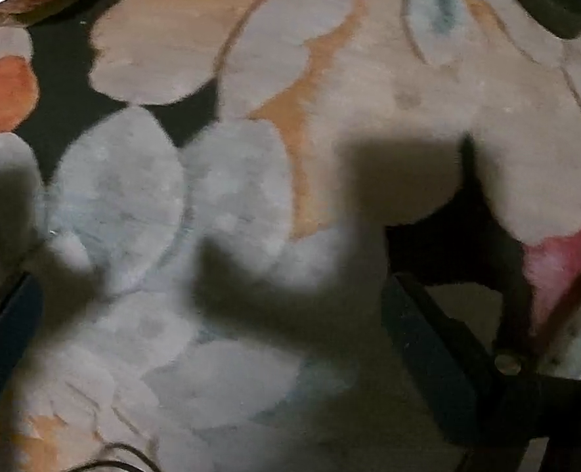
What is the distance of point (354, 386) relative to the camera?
0.650 ft

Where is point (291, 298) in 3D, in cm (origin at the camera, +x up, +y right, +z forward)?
(-3.1, 0.1, 20.0)

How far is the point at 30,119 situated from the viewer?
0.664 feet

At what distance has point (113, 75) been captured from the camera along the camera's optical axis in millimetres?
206

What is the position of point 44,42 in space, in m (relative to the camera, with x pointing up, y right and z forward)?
(0.125, -0.160, 0.206)

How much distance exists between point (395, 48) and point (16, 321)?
22.5 centimetres

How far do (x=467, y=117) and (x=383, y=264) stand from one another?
9.7 cm

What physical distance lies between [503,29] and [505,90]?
0.046m

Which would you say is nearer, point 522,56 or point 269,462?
point 269,462

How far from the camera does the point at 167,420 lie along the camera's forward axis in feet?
0.637

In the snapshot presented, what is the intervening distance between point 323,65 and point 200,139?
0.080 metres

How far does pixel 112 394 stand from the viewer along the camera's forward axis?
19.4cm

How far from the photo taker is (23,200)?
0.199 metres

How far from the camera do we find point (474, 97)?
0.692ft

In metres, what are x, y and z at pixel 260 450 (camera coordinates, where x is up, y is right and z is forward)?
(-0.115, -0.010, 0.194)

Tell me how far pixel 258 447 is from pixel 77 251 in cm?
14.6

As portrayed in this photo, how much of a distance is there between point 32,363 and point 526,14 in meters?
0.391

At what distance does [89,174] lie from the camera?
7.94 inches

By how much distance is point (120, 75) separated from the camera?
8.11 inches
